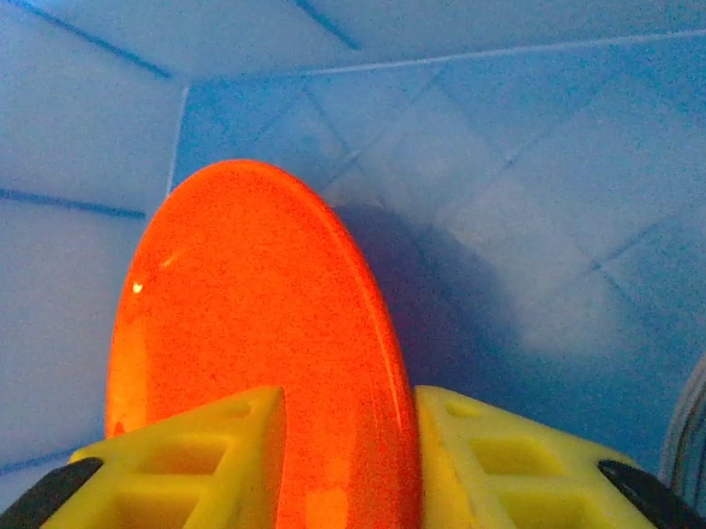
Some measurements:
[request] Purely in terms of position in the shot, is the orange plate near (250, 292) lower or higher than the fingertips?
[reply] The orange plate near (250, 292) is higher in the shot.
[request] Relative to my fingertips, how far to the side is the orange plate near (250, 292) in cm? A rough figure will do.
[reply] Maybe 3 centimeters to the left.
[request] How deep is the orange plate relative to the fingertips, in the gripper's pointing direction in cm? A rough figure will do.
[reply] 5 centimeters.
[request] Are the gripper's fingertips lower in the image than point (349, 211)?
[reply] Yes.
